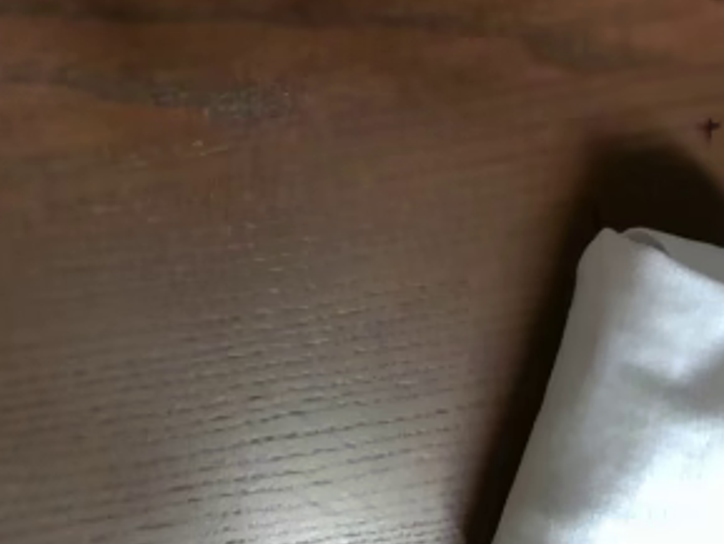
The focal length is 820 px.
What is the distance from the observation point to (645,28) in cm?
20.6

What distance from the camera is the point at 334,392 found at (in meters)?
0.210

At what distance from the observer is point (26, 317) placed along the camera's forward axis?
0.195m

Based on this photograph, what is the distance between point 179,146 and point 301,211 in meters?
0.032

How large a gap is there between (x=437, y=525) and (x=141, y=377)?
0.089 m

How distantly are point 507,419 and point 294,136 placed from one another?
0.307 ft

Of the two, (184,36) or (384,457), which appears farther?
(384,457)

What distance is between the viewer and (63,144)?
0.625 ft

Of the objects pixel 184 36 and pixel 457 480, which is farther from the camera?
pixel 457 480

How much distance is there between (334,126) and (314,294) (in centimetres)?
4.1

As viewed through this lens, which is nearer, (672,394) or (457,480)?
(672,394)

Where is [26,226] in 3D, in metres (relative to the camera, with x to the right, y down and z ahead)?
(-0.077, -0.010, 0.192)

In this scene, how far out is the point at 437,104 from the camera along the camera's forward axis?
20.2 centimetres

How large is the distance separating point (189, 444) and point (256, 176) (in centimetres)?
7.0

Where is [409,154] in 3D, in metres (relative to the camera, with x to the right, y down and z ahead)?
(0.012, -0.029, 0.203)

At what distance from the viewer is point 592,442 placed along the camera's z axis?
18.6 centimetres

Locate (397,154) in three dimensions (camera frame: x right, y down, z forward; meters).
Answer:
(0.009, -0.029, 0.202)

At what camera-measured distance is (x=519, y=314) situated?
214mm

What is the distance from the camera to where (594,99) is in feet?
0.680

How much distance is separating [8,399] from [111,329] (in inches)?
1.18

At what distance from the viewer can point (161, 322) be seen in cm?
20.0
